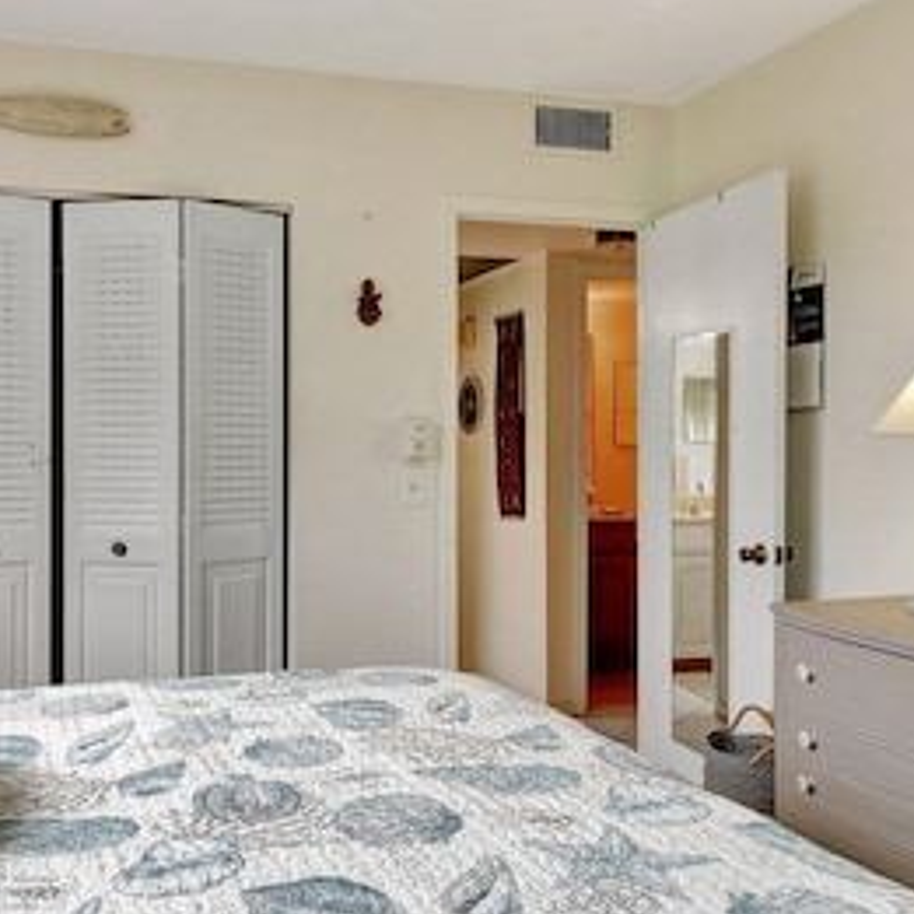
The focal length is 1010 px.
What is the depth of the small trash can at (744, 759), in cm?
286.1
